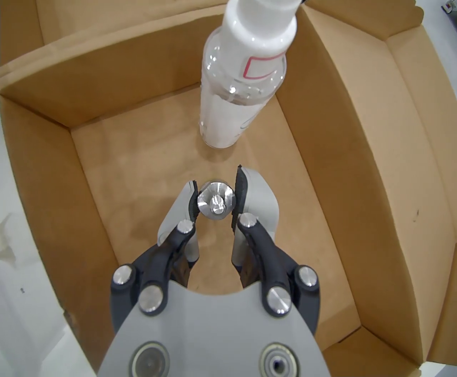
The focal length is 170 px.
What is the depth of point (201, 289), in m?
0.160
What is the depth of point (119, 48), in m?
0.104
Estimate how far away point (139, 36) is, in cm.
10.1
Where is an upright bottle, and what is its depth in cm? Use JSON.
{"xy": [242, 89], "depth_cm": 7.5}
